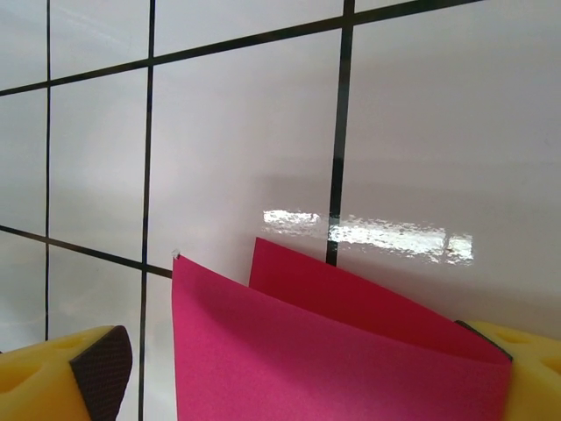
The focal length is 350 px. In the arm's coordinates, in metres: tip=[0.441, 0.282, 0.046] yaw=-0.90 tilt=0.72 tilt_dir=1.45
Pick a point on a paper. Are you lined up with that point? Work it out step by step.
Paper: pixel (314, 342)
Where the gripper would land, going straight down: (299, 335)
Error right in the picture ≈ 0.005 m
Error up in the picture ≈ -0.002 m
Picture right, in the arm's axes = (cos(yaw), sin(yaw)) = (cos(-0.90), sin(-0.90)) = (0.622, -0.783)
Picture up, in the arm's axes = (-sin(yaw), cos(yaw)) = (0.783, 0.622)
Move = error right * picture right + error up * picture up = 0.005 * (0.622, -0.783) + (-0.002) * (0.783, 0.622) = (0.002, -0.005) m
Goal = tip + move = (0.441, 0.282) + (0.002, -0.005) = (0.443, 0.277) m
Distance to move = sqrt(0.002^2 + (-0.005)^2) = 0.005 m
Lined up (within 0.02 m)? 0.005 < 0.02, so yes
